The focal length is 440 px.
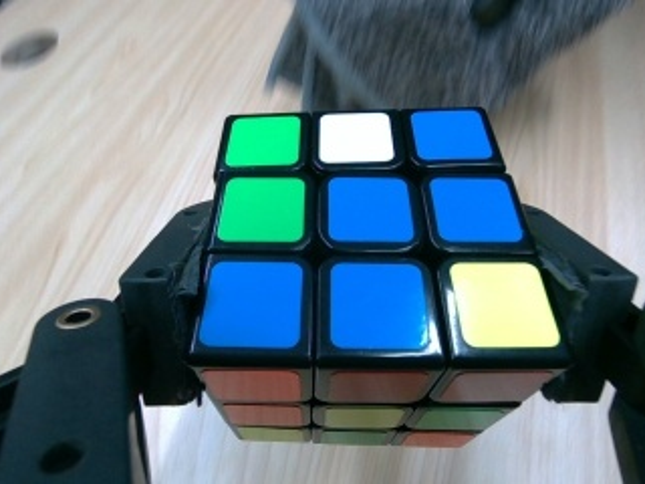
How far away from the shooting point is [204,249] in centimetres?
7.8

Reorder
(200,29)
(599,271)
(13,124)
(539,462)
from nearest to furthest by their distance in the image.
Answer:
(599,271)
(539,462)
(13,124)
(200,29)

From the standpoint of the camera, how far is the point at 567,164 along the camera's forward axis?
0.734ft

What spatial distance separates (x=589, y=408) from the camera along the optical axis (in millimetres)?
158

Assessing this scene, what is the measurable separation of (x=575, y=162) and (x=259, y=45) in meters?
0.230

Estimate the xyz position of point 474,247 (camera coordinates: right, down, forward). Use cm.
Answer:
(2.6, 0.1, 7.5)

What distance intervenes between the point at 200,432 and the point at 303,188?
0.446ft

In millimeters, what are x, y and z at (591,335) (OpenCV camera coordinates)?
(48, 17, 76)

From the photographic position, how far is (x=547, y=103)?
0.820 feet

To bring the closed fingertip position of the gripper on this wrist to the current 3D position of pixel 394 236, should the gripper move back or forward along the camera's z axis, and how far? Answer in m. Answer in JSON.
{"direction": "back", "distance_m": 0.036}

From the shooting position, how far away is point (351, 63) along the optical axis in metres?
0.193

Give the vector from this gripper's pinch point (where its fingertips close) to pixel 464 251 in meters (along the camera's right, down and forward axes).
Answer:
(0.013, 0.000, -0.037)

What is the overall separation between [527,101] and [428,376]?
236 mm

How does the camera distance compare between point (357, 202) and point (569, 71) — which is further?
point (569, 71)

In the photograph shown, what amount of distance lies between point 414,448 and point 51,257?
0.207 metres

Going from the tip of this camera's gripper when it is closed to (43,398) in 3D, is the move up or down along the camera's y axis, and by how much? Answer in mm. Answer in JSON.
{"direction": "down", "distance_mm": 18}

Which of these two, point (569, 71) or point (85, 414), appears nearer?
point (85, 414)

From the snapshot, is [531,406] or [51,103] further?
[51,103]

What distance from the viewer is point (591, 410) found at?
15.8 centimetres

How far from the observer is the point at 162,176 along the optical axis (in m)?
0.260

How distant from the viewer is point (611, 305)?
2.91 inches

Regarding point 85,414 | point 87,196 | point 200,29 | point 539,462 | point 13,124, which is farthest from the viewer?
point 200,29

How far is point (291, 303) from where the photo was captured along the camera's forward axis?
0.233 feet

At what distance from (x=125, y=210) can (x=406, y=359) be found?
0.223 m

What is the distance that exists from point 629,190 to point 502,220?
178mm

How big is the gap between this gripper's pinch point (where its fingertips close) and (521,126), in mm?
179

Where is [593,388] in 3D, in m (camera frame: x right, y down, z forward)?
(0.051, 0.027, 0.080)
